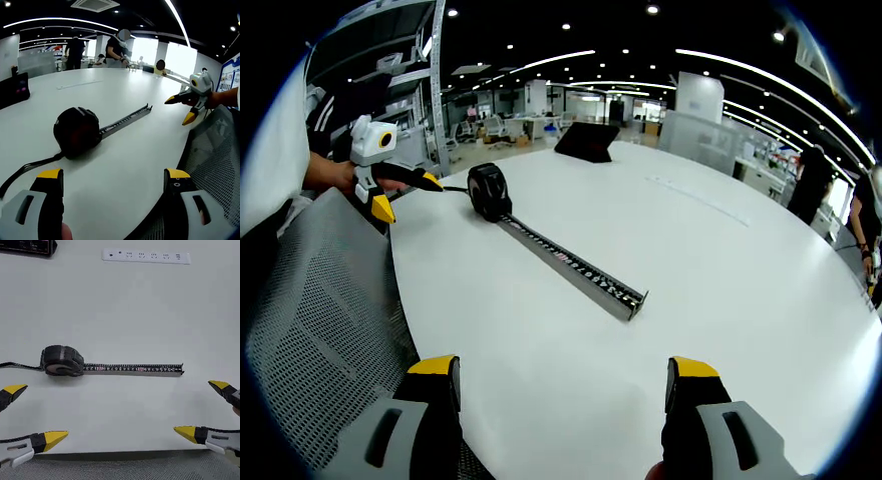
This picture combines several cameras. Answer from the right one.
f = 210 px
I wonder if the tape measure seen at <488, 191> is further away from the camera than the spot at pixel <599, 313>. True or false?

True.

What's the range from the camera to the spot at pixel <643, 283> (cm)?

21.7 centimeters.

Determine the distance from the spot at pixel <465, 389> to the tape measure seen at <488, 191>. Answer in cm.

26.0 centimeters.

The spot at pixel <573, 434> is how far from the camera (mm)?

106 millimeters.

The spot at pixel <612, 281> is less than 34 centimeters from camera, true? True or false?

True.

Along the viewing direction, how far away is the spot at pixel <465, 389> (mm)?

126 millimeters.

